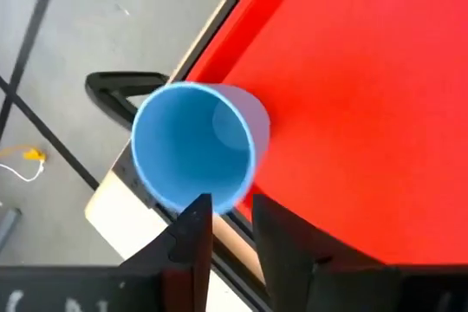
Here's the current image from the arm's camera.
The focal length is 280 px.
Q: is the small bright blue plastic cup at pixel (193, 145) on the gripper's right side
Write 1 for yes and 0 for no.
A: 0
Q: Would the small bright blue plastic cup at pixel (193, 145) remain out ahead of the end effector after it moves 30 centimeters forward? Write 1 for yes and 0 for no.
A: 0
